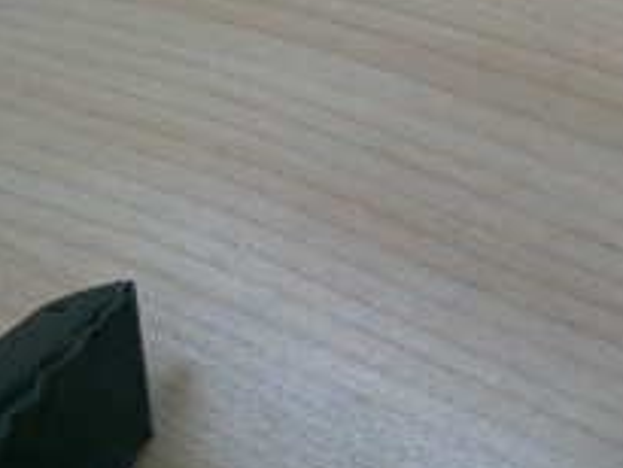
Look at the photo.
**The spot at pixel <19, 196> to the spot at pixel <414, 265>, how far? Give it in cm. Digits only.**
7.0

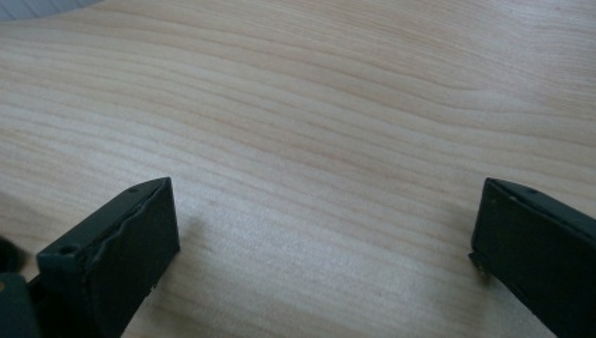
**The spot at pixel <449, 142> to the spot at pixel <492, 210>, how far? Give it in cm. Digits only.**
4.2

